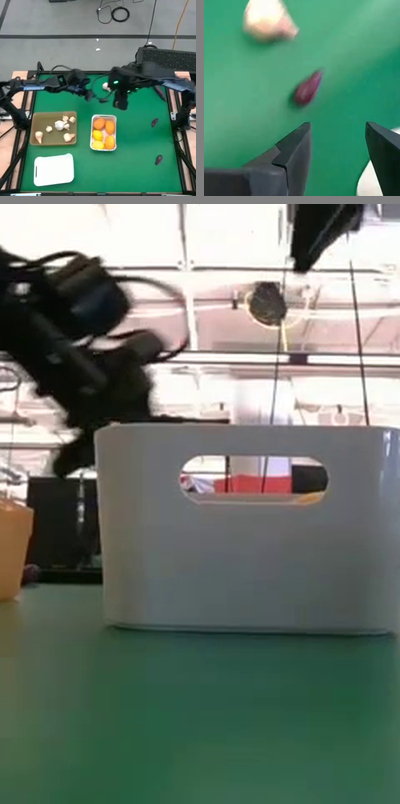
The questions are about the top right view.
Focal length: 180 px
the small purple vegetable @ (x=307, y=87) major axis length: 44 mm
the small purple vegetable @ (x=307, y=87) width (real): 23 mm
distance between the small purple vegetable @ (x=307, y=87) and the garlic bulb @ (x=267, y=23): 83 mm
